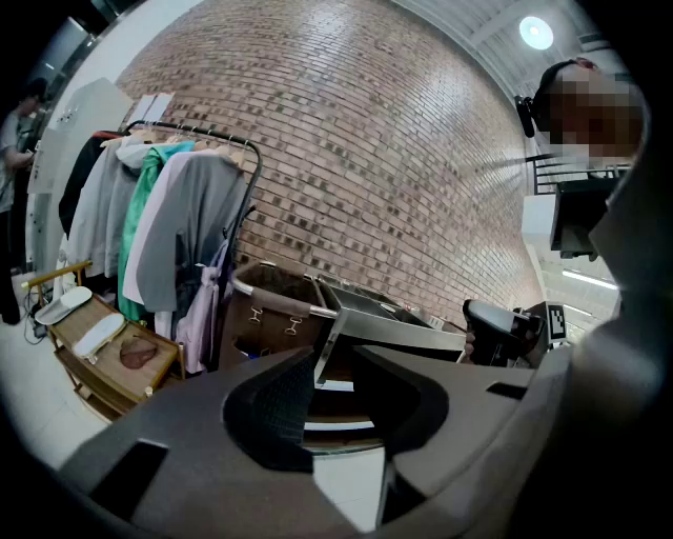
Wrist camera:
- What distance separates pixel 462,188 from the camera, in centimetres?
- In this image, the depth of pixel 462,188 is roughly 108.3 centimetres.
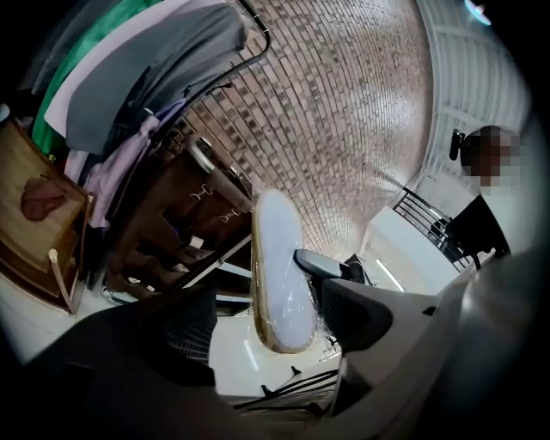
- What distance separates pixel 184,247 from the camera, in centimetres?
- In this image, the depth of pixel 184,247 is roughly 32.4 centimetres.
